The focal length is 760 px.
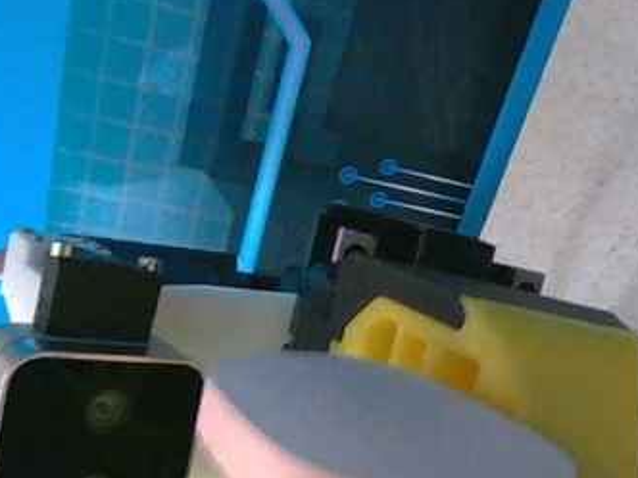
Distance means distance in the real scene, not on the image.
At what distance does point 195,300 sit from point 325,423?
99 mm

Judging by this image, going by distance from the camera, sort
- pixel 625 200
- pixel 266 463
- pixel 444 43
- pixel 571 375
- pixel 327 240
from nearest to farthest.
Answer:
1. pixel 266 463
2. pixel 571 375
3. pixel 327 240
4. pixel 625 200
5. pixel 444 43

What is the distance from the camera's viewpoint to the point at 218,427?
0.313ft

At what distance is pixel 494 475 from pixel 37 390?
0.097 metres

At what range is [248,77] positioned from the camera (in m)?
0.734

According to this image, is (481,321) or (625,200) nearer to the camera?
(481,321)

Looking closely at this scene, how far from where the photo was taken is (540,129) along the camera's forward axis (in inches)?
26.36

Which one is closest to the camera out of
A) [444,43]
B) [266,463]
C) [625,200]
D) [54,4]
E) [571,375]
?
[266,463]

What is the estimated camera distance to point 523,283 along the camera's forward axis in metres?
0.187

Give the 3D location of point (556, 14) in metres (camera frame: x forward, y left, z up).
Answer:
(0.694, -0.220, 0.208)

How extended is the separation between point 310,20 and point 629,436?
653 mm

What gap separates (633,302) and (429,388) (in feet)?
1.446

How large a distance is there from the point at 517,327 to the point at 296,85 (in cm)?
64.9

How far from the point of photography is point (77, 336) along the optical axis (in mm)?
159

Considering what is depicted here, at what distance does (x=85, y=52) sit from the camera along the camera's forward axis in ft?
2.312

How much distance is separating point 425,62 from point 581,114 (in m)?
0.191

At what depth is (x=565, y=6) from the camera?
682 mm

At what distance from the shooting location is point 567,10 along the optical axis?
2.216 ft

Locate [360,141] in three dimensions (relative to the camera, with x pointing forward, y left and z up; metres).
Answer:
(0.774, -0.044, 0.098)

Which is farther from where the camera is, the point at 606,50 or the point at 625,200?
the point at 606,50

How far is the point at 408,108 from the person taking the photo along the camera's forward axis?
767 mm

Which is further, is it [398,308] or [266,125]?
[266,125]

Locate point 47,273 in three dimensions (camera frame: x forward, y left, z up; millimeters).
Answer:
(159, 54, -7)
